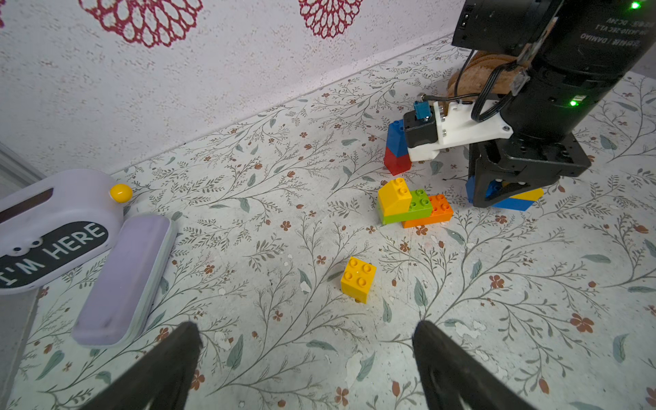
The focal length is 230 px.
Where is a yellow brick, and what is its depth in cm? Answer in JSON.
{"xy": [358, 275], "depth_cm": 26.0}
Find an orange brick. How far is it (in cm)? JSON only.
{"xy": [442, 211], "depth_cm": 30.3}
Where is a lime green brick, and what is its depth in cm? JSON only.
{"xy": [420, 209], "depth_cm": 29.3}
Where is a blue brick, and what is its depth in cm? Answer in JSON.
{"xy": [397, 144], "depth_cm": 33.3}
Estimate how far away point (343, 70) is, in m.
0.61
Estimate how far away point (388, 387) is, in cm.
22.8
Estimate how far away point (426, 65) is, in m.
0.56
